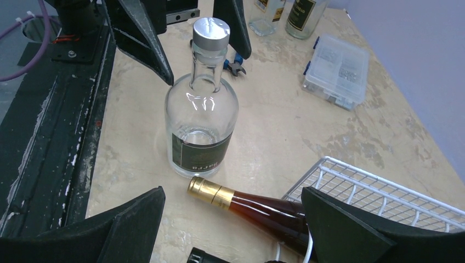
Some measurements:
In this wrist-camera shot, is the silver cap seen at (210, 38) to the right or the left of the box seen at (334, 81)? left
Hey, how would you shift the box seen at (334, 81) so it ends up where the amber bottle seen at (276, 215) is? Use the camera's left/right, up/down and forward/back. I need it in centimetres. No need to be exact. left by 17, down by 22, back by 21
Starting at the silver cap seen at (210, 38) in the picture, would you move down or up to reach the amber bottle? down
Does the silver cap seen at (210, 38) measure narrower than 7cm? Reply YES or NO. YES
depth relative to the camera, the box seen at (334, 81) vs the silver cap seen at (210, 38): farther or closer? farther
